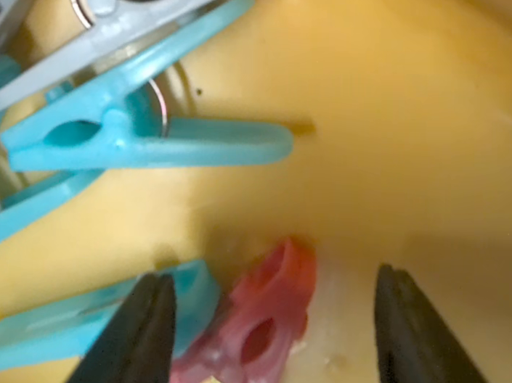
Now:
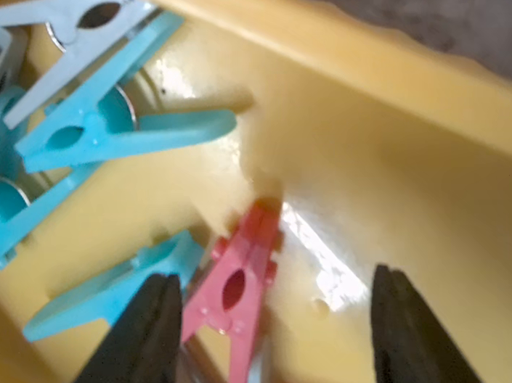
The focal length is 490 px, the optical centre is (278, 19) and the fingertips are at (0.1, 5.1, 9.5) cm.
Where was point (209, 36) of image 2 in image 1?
[272, 36]
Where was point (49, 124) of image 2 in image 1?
[54, 113]
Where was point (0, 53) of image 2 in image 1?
out of view
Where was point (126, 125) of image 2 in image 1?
[153, 128]
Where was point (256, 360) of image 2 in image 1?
out of view
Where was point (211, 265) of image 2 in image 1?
[235, 306]
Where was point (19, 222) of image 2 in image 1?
out of view
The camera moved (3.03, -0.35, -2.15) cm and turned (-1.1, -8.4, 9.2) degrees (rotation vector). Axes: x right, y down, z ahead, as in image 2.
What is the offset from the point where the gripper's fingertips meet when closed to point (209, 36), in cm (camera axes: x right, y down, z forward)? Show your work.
Same point in image 1: (272, 36)
Lens distortion: small
With the camera's turn undone = (272, 36) rotated by (1.1, 8.4, -9.2) degrees = (346, 22)
Disparity in x = 346 − 209 = 137 px
Pixels from centre = 346 − 278 = 68 px
Depth = (focal length × move right − pixels from centre × move ahead) ÷ disparity = (490 × 3.03 − 68 × (-2.15)) ÷ 137 = (1484.7 − (-146.2)) ÷ 137 = 1630.9 ÷ 137 = 11.9 cm
Right of the camera = (x − centre x) × depth ÷ focal length = (209 − 278) × 11.9 ÷ 490 = -1.7 cm
Down from the camera = (y − centre y) × depth ÷ focal length = (36 − 19) × 11.9 ÷ 490 = 0.4 cm
Offset = (right, down, depth) − fingertips = (-1.7, 0.4, 11.9) − (0.1, 5.1, 9.5) = (-1.8, -4.7, 2.4) cm
Would the fingertips close on that exact spot? no
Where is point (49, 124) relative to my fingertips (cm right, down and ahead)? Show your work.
Same point in image 1: (54, 113)
Lens distortion: small
With the camera's turn undone = (54, 113) rotated by (1.1, 8.4, -9.2) degrees = (152, 126)
Disparity in x = 152 − 49 = 103 px
Pixels from centre = 152 − 278 = -126 px
Depth = (focal length × move right − pixels from centre × move ahead) ÷ disparity = (490 × 3.03 − (-126) × (-2.15)) ÷ 103 = (1484.7 − 270.9) ÷ 103 = 1213.8 ÷ 103 = 11.8 cm
Right of the camera ≈ -5.5 cm
Down from the camera ≈ 2.3 cm
Offset = (right, down, depth) − fingertips = (-5.5, 2.3, 11.8) − (0.1, 5.1, 9.5) = (-5.6, -2.8, 2.3) cm
Would the fingertips close on that exact spot? no
